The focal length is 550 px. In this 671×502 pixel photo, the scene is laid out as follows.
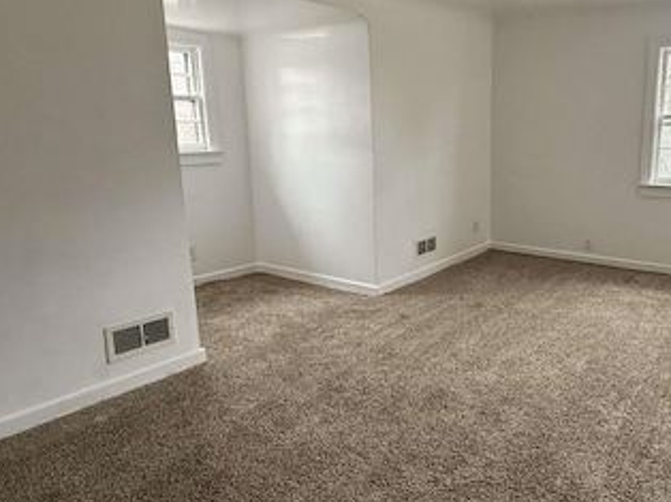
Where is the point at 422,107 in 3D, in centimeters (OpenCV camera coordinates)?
(75, -119, 445)

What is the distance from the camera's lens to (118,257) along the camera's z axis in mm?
3039

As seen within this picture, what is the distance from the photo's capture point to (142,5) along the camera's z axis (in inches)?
114

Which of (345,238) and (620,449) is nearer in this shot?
(620,449)

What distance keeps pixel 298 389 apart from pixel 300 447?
0.53 meters

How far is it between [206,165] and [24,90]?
2.27 m

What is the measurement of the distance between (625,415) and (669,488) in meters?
0.51

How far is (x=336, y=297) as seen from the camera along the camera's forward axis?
4.40 meters

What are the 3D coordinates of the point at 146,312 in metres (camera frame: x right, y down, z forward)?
(-0.91, 0.31, 3.17)

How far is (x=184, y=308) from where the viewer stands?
330cm

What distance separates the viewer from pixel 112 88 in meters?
2.89

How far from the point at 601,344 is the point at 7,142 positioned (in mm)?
3112

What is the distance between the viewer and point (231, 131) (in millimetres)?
5039

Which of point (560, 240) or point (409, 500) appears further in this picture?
point (560, 240)

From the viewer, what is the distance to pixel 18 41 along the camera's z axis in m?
2.64

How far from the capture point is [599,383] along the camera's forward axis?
260 cm

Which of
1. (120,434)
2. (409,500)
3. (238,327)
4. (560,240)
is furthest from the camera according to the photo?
(560,240)

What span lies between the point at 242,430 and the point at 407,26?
3155mm

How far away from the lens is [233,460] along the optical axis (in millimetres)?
2394

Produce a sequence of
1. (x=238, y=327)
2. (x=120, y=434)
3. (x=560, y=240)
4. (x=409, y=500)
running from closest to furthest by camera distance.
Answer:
(x=409, y=500) → (x=120, y=434) → (x=238, y=327) → (x=560, y=240)

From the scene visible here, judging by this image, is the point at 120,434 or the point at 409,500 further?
the point at 120,434

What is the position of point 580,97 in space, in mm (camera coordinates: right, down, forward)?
(2235, -1412, 4553)

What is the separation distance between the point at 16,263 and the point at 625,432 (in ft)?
8.99
